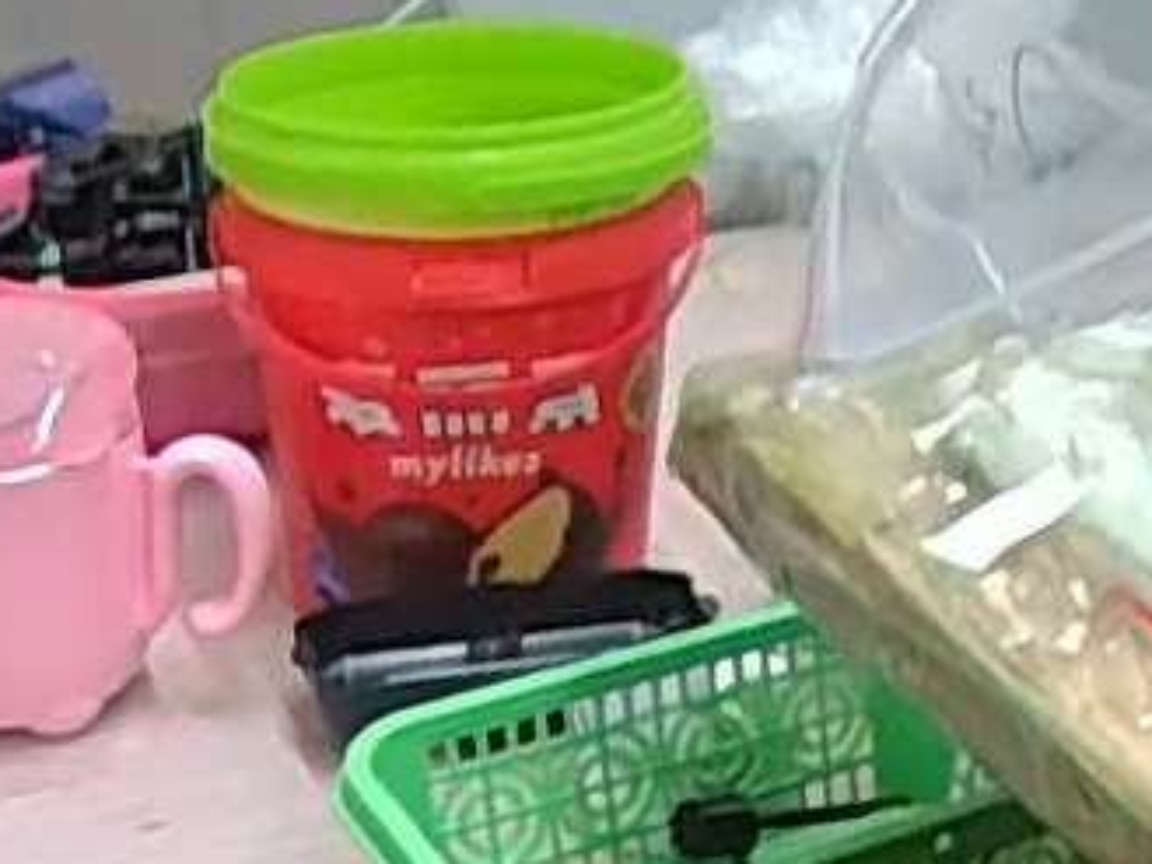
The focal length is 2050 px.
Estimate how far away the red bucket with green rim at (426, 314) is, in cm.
58.7
